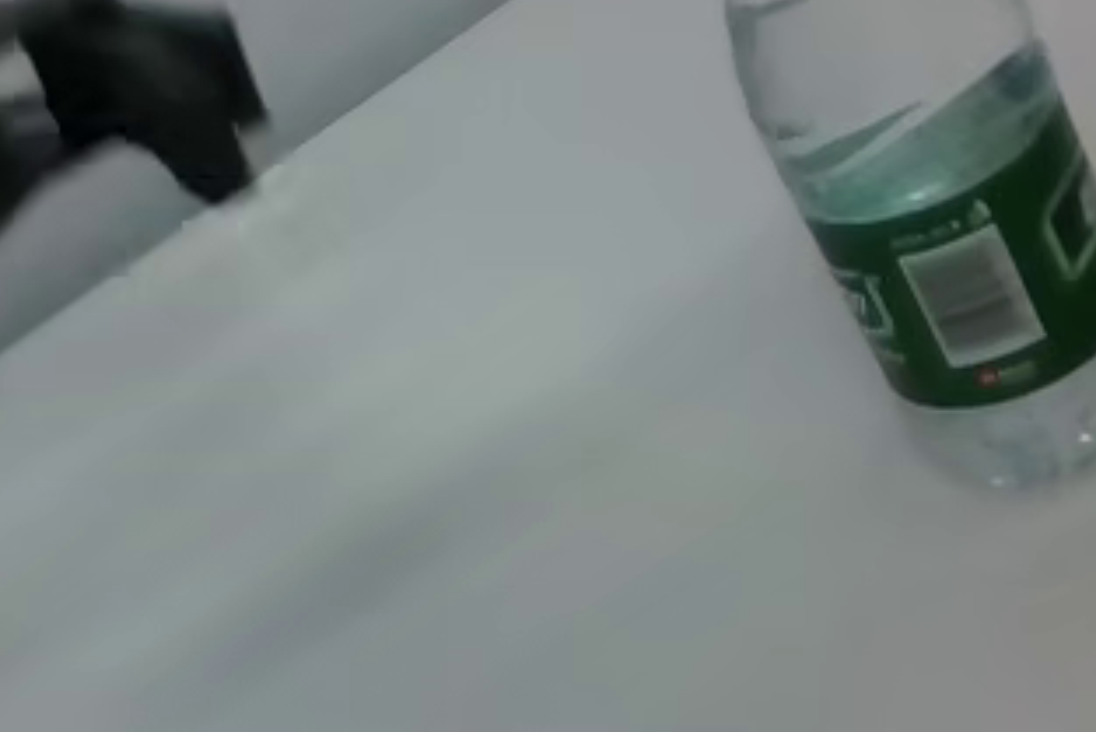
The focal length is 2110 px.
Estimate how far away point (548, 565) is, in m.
0.557
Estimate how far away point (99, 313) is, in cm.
85.2
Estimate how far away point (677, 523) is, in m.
0.541
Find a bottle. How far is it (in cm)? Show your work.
Position in the image: (929, 183)
Edges: (774, 167), (1037, 36)
Apparent span = √((1037 − 774)² + (167 − 36)²) = 294 px
Physical span ≈ 5.9 cm
Depth = focal length × physical span ÷ apparent span = 2110 × 5.9 ÷ 294 = 42.3 cm
